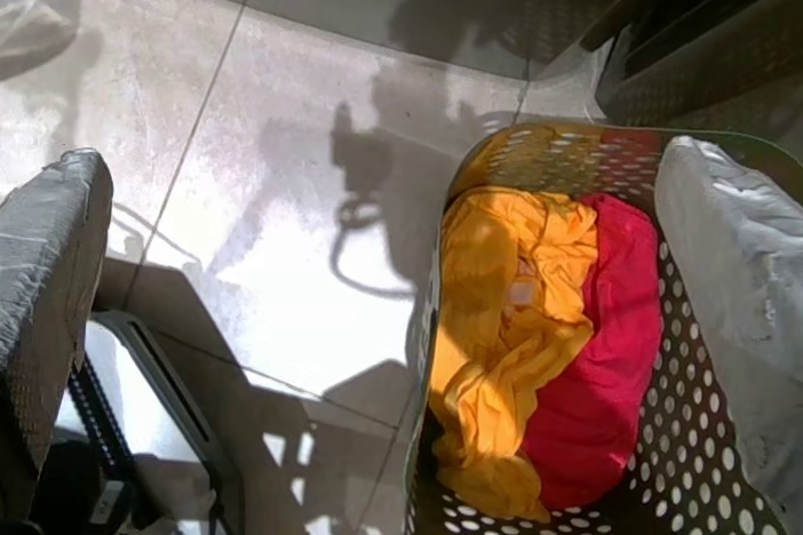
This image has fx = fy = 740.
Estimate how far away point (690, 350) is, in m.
0.665
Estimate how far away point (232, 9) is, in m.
0.839
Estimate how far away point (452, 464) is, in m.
0.714
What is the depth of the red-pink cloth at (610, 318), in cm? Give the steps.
Real size ≈ 30.2 cm
Opposite edges: (562, 508), (638, 209)
Size in pixels = √((638 − 562)² + (508 − 209)²) = 309 px
Depth = focal length × real size ÷ size in pixels = 740 × 30.2 ÷ 309 = 72.3 cm
